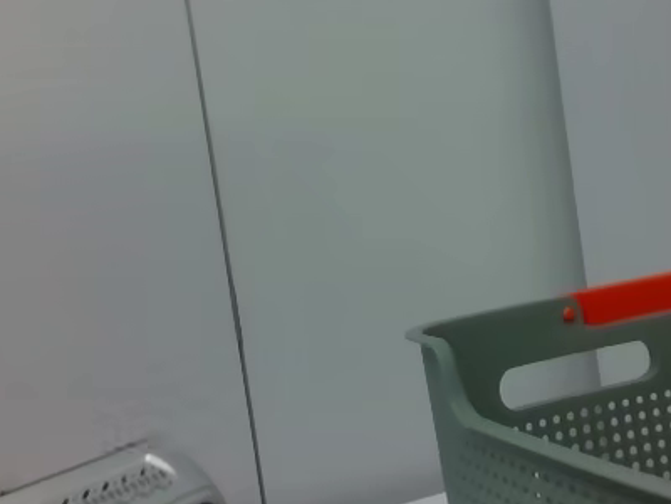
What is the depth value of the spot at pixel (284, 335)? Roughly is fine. 90 cm or so.
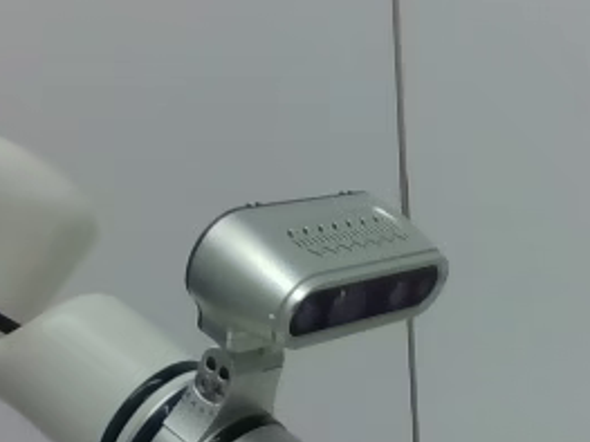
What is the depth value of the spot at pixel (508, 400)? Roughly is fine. 85 cm or so.
